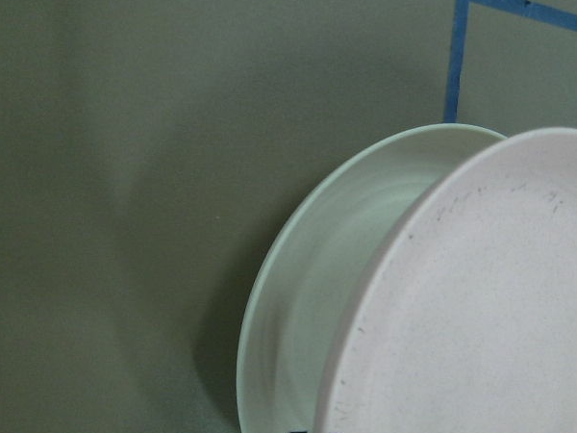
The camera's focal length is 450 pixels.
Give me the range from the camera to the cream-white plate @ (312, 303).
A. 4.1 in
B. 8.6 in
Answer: B
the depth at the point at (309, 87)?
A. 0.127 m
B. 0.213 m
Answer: B
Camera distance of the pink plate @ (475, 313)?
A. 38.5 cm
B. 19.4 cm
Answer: B
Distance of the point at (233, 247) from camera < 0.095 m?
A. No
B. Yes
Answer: A
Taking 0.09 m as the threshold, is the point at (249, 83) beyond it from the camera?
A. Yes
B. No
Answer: A
